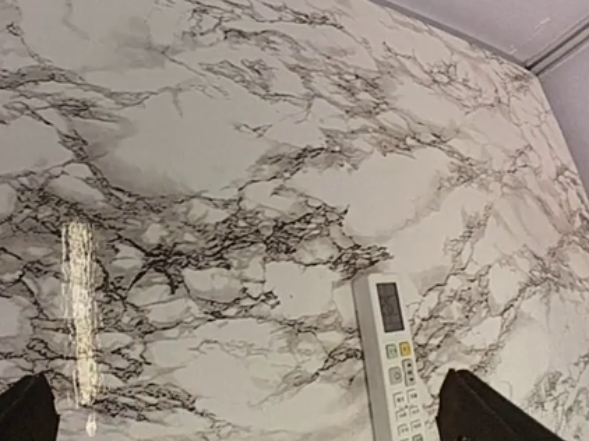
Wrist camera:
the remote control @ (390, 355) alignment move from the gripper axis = right: 10 cm and down: 16 cm
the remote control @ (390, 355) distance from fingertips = 25 cm
